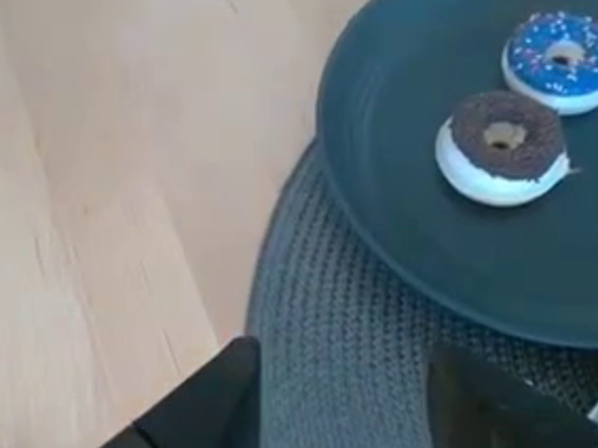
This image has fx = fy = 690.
**Question:** At what distance from the camera does the blue mini at column 565, row 60 appear? Answer in a sentence.
**Answer:** The blue mini at column 565, row 60 appears at a camera distance of 298 mm.

**Question:** Distance between the blue mini at column 565, row 60 and the brown mini at column 503, row 140 please
Reply in plain English.
**Answer:** Straight-line distance, the blue mini at column 565, row 60 to the brown mini at column 503, row 140: 52 mm.

**Question:** camera to the spot at pixel column 269, row 353 longer than camera to the spot at pixel column 89, row 70?
**Answer:** no

**Question:** I need to know: is the brown mini at column 503, row 140 nearer the camera than the spot at pixel column 85, row 47 is?
**Answer:** yes

**Question:** In terms of distance from the camera, does the spot at pixel column 303, row 115 exceed the spot at pixel column 430, row 225?
**Answer:** yes

**Question:** Taking depth into account, what's the distance between the spot at pixel column 430, row 225 and the spot at pixel column 269, row 353? Answer in a sentence.
**Answer:** Measured in 3D, the distance from the spot at pixel column 430, row 225 to the spot at pixel column 269, row 353 is 82 mm.

**Question:** How far off is the spot at pixel column 85, row 47 from the spot at pixel column 550, row 96? Answer in a sentence.
**Answer:** From the spot at pixel column 550, row 96 to the spot at pixel column 85, row 47 it is 223 mm.

